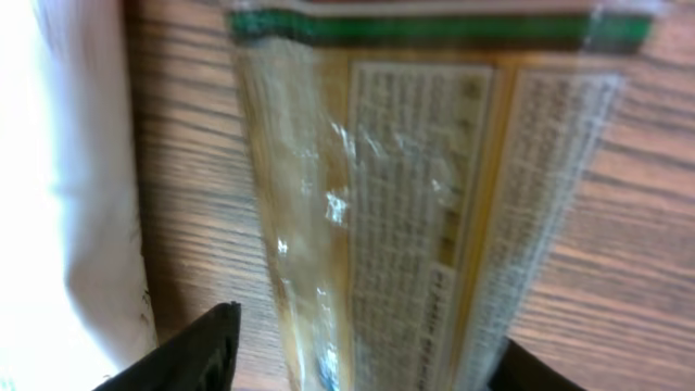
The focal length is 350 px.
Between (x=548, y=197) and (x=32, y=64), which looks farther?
(x=548, y=197)

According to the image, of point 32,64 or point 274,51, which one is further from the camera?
point 274,51

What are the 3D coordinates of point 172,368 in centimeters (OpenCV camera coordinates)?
(-3.0, 3.1, 6.1)

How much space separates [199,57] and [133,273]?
7.0 centimetres

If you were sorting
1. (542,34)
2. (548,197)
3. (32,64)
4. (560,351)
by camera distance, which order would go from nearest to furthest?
(32,64), (542,34), (548,197), (560,351)

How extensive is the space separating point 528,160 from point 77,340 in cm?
13.1

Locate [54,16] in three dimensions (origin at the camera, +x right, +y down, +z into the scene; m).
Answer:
(-0.054, -0.033, 0.065)

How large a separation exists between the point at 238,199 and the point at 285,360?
0.078m

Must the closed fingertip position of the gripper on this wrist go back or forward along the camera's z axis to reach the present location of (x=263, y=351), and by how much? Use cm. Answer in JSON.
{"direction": "forward", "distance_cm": 5.6}

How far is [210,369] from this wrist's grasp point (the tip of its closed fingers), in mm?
35

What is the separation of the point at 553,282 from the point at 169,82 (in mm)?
142

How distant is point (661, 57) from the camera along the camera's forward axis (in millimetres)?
90

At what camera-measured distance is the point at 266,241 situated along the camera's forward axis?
0.125m

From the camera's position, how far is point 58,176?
0.074 meters

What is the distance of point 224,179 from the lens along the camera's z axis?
0.381 ft

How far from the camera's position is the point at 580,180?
4.14 inches

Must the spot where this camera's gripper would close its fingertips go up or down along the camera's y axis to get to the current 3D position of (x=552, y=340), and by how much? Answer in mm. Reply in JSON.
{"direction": "down", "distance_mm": 22}

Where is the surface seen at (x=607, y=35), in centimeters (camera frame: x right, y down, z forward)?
(6.5, -3.9, 8.6)

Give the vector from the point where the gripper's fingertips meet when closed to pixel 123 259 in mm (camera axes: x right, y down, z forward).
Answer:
(-65, -16, 8)

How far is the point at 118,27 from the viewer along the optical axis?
0.087 m

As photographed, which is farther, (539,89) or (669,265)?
(669,265)

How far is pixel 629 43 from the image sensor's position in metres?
0.087

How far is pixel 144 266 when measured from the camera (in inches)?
5.34

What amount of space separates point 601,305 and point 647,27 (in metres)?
0.092

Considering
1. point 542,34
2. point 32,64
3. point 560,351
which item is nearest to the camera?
point 32,64

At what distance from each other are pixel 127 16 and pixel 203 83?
0.026 meters

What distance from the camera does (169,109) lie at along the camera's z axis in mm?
107
